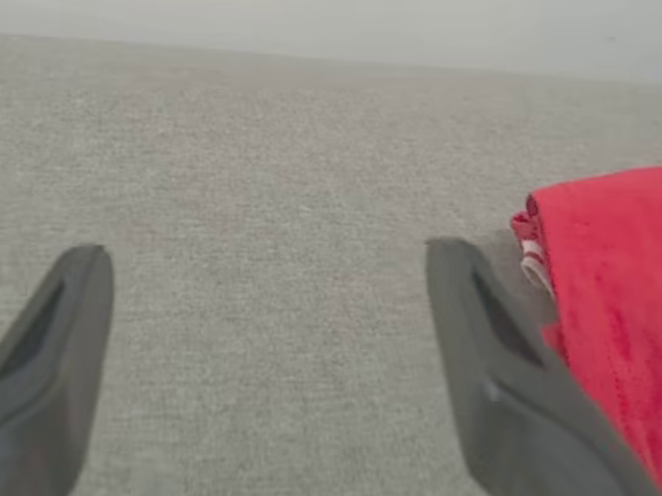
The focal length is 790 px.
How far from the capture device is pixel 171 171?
1.054ft

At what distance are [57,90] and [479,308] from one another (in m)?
0.317

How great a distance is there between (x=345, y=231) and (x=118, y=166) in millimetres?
98

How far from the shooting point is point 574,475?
0.077 meters

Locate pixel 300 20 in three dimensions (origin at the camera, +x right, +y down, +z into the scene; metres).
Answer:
(-0.026, -0.197, 0.656)

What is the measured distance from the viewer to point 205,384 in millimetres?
245

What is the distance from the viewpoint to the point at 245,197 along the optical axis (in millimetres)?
316

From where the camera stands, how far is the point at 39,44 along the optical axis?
16.08 inches

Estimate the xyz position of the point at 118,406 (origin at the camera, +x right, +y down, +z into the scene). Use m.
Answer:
(-0.062, 0.045, 0.234)

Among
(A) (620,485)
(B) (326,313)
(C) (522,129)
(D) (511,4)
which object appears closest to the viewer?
(A) (620,485)

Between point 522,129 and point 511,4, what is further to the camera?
point 511,4

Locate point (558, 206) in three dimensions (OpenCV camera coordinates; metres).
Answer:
(0.075, -0.015, 0.265)

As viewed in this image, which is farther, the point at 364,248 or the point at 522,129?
the point at 522,129

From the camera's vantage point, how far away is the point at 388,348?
0.880ft

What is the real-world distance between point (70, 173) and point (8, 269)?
5.9 cm

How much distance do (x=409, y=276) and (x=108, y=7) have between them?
43.4 centimetres

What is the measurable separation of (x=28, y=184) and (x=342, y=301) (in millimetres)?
132

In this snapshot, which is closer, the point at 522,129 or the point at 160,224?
the point at 160,224

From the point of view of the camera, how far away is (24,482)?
73mm

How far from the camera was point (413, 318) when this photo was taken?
280 millimetres

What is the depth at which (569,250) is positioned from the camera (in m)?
0.258

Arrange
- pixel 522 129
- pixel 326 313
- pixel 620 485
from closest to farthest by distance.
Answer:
1. pixel 620 485
2. pixel 326 313
3. pixel 522 129

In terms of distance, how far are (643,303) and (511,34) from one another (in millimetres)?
513
